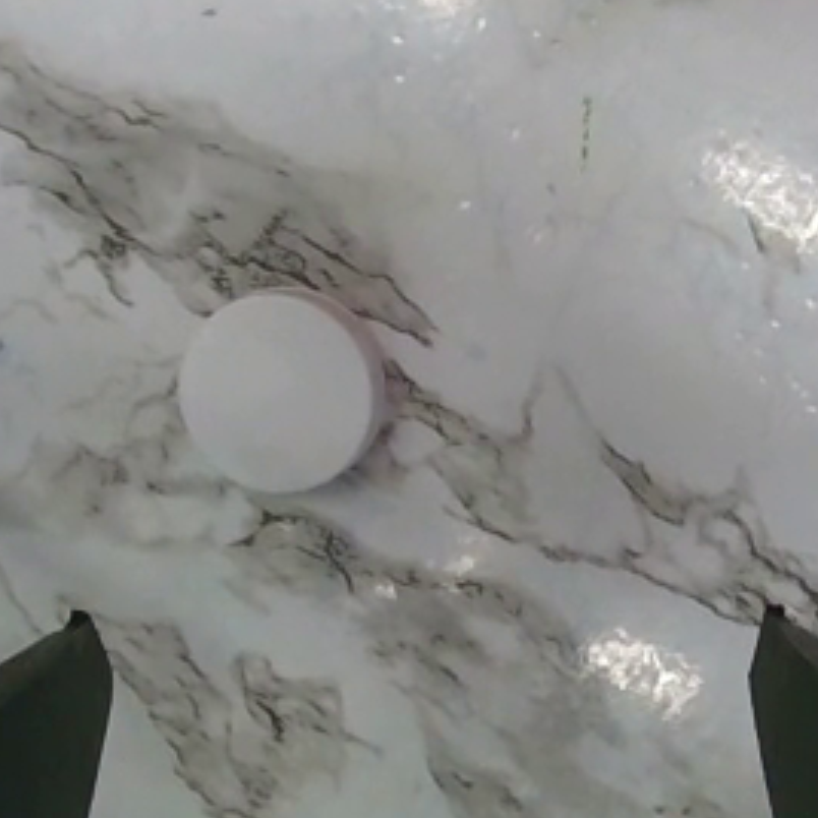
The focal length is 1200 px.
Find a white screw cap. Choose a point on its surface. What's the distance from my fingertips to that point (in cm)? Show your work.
Where the fingertips would meet: at (426, 659), depth ≈ 14.9 cm
White screw cap: at (279, 389), depth ≈ 23.1 cm
Ahead = object depth - fingertip depth = 23.1 - 14.9 = 8.2 cm
Right of the fingertips ≈ -3.2 cm
Down from the fingertips ≈ -4.1 cm
Straight-line distance = √(ahead² + right² + down²) = √(8.2² + (-3.2)² + (-4.1)²) = 9.7 cm
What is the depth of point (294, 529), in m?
0.25
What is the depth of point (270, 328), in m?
0.23
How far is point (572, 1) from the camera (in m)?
0.22
